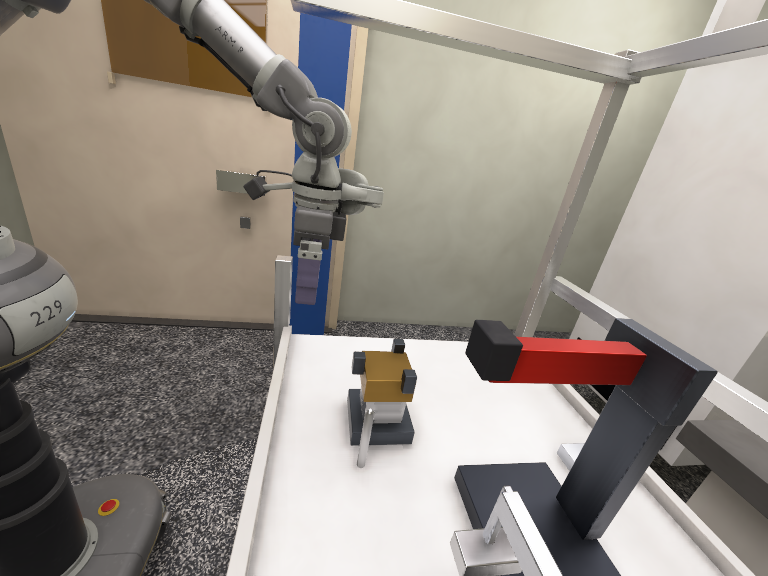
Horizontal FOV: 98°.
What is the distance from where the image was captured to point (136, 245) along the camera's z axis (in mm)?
2055

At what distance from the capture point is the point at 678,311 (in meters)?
1.405

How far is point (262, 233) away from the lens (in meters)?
2.142

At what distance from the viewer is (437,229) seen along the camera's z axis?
244.1 cm

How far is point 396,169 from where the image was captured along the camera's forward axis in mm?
2219

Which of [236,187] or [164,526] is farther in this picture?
[236,187]

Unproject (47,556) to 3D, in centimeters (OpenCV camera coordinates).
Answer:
(-76.1, 60.7, 74.7)

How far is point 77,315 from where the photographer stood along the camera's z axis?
7.086ft

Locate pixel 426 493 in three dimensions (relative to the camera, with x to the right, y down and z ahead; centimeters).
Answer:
(6.5, 31.6, 50.8)

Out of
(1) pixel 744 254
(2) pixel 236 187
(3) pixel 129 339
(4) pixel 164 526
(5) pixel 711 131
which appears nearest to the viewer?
(4) pixel 164 526

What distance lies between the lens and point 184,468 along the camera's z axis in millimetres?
1354

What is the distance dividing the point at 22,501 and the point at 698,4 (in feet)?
12.432

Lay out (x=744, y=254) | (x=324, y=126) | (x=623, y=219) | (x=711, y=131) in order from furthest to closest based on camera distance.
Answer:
(x=623, y=219)
(x=711, y=131)
(x=744, y=254)
(x=324, y=126)

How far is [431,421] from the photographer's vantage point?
645mm

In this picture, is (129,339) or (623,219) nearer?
(623,219)

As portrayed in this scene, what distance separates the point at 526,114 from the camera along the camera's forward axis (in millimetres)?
2200

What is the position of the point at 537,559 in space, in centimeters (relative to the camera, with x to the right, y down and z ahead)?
(10.8, 19.1, 23.3)

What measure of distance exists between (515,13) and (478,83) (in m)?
0.403

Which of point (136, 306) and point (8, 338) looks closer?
point (8, 338)

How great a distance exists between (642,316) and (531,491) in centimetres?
145.8

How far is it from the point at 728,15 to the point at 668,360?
1.835 metres

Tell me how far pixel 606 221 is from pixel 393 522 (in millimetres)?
2921

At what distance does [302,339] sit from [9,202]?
239.6 cm
